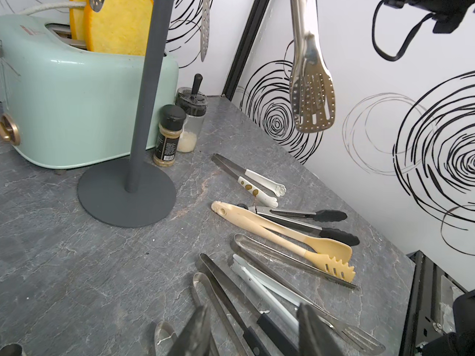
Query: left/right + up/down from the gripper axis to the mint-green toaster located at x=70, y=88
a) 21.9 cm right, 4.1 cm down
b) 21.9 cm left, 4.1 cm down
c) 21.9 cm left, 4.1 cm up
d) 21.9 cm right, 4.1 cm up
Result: c)
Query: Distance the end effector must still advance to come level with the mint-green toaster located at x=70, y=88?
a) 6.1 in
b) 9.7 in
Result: b)
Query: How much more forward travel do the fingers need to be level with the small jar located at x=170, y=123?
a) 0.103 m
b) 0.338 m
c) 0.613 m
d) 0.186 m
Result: b)
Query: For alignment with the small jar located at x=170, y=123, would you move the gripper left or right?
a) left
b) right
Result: a)
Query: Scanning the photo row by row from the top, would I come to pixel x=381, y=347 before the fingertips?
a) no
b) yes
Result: a)
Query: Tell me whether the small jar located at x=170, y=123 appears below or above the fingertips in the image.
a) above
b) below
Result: a)
